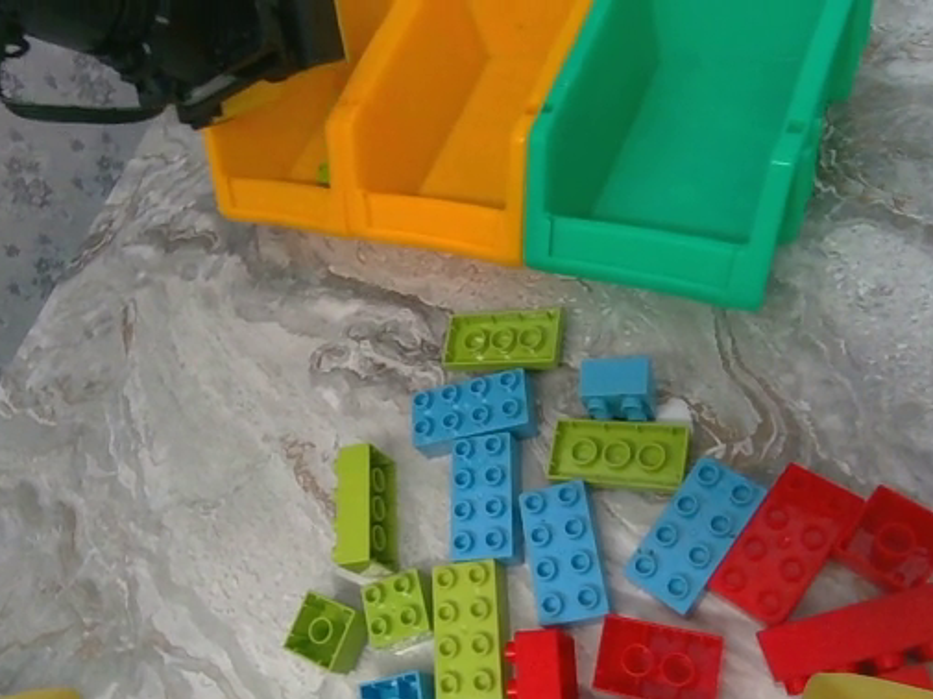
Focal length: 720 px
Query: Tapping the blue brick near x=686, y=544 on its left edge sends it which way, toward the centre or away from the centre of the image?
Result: away from the centre
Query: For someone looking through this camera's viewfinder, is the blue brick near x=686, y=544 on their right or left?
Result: right
